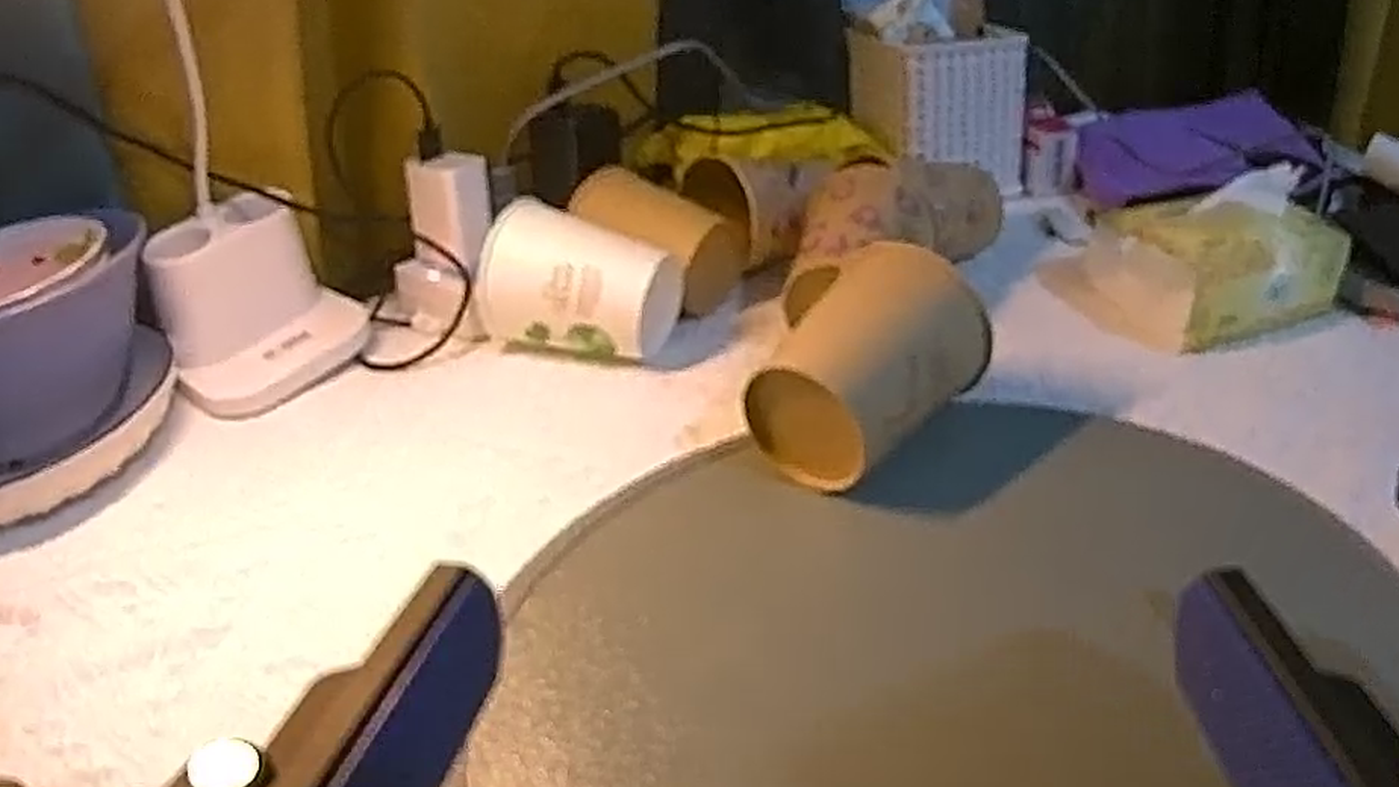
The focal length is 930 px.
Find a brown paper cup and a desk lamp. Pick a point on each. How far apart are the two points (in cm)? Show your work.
Brown paper cup: at (898, 333), depth ≈ 33.0 cm
Desk lamp: at (250, 327), depth ≈ 39.9 cm
Gap across the image ≈ 31.2 cm
Depth gap = 39.9 - 33.0 = 6.9 cm
Straight-line distance = √(gap across the image² + depth gap²) = √(31.2² + 6.9²) = 32.0 cm
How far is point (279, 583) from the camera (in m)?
0.275
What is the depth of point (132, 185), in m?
0.374
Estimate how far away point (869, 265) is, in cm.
35.8
